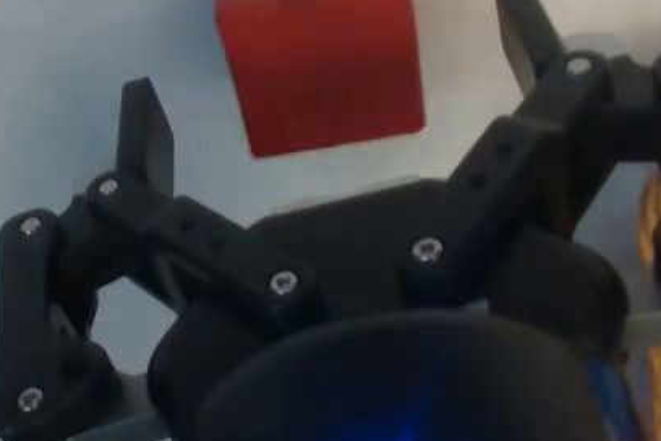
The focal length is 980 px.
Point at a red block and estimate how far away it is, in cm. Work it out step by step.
Location: (319, 23)
Edge pixels: (223, 45), (413, 11)
Span in pixels = √((413 − 223)² + (45 − 11)²) = 193 px
Physical span ≈ 4.8 cm
Depth = focal length × physical span ÷ span in pixels = 980 × 4.8 ÷ 193 = 24.4 cm
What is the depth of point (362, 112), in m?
0.262
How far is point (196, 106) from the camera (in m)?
0.325
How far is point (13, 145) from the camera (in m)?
0.339
